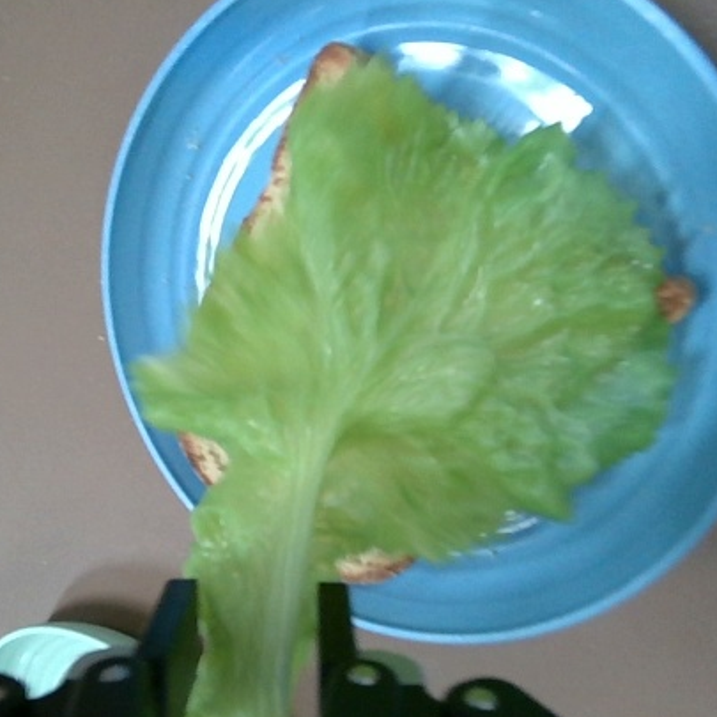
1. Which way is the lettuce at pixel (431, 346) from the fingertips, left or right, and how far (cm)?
right 4.0 centimetres
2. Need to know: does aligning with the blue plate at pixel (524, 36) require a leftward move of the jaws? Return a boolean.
false
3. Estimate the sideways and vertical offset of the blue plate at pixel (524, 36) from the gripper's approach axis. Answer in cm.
right 6.7 centimetres, then up 14.4 centimetres
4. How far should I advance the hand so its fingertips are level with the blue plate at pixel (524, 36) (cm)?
roughly 2.6 centimetres
